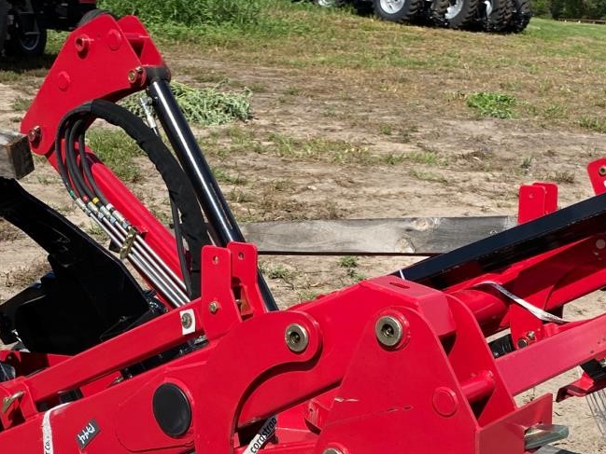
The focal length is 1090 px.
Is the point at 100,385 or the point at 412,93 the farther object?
the point at 412,93

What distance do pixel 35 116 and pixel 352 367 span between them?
1703mm

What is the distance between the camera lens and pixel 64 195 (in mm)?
8086

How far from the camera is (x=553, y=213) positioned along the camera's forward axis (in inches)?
95.1

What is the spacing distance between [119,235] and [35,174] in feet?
18.5

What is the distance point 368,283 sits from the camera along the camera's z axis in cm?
202

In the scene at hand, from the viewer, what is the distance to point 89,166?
338 centimetres

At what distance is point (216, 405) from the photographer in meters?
2.25

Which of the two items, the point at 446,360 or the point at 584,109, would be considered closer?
the point at 446,360

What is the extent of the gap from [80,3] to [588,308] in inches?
366

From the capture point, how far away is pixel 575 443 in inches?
178

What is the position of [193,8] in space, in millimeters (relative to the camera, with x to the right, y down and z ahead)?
(-1917, -3792, 19449)

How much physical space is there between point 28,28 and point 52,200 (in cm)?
566

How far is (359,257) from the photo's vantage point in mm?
6983

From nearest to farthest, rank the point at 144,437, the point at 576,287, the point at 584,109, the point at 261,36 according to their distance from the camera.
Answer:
the point at 144,437
the point at 576,287
the point at 584,109
the point at 261,36

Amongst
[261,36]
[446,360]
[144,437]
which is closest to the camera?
[446,360]

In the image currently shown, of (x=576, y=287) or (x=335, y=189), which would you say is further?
(x=335, y=189)

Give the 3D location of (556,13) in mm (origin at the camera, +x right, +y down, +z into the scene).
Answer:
(11431, -9603, 50855)

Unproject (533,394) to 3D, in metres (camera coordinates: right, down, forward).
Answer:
(1.04, 0.76, 4.92)

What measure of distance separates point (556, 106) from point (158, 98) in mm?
11548

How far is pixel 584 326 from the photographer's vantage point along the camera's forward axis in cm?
239

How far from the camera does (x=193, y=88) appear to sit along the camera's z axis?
12670mm

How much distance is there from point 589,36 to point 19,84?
21794mm
